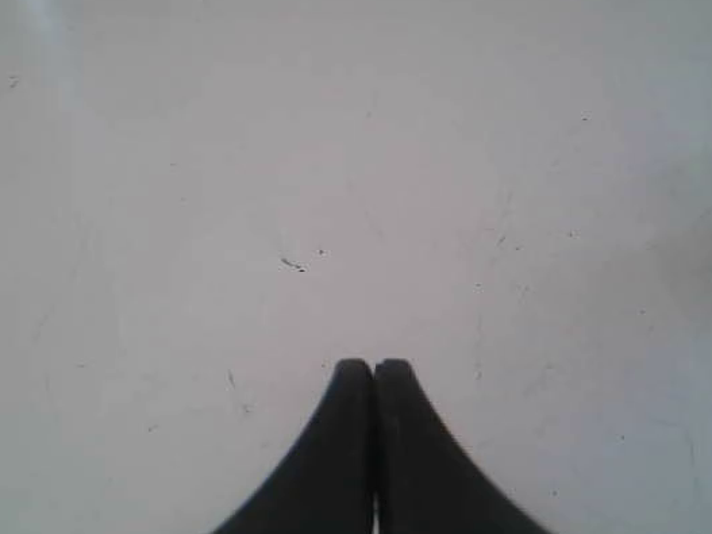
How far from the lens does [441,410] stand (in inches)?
10.27

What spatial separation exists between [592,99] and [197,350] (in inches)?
12.55

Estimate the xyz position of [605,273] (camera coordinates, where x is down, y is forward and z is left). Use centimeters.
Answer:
(0.3, 32.1, -12.0)

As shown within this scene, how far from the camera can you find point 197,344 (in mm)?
279

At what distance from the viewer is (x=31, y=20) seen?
19.26 inches

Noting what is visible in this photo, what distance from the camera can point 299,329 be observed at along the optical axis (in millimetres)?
287

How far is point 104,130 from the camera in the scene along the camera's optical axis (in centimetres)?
39.0

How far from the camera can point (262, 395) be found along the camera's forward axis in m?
0.262

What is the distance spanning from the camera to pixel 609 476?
0.245 m

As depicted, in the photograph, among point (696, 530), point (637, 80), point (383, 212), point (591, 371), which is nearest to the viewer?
point (696, 530)

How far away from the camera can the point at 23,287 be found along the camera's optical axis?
0.297 m

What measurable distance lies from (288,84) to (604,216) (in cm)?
22.1

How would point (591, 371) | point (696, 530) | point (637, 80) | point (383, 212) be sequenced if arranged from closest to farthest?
point (696, 530) < point (591, 371) < point (383, 212) < point (637, 80)

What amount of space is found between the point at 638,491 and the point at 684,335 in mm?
86

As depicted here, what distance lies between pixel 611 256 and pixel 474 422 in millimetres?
125

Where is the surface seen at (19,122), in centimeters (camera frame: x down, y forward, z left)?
(-8.5, 39.1, 19.7)

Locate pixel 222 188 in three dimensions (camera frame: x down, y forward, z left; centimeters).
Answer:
(-4.2, 35.5, 7.2)

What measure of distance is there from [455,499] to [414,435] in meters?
0.015

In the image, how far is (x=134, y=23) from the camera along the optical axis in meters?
0.497

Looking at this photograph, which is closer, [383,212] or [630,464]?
[630,464]

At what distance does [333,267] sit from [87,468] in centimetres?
13.3

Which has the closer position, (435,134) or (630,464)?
(630,464)

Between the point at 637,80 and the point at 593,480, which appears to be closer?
the point at 593,480
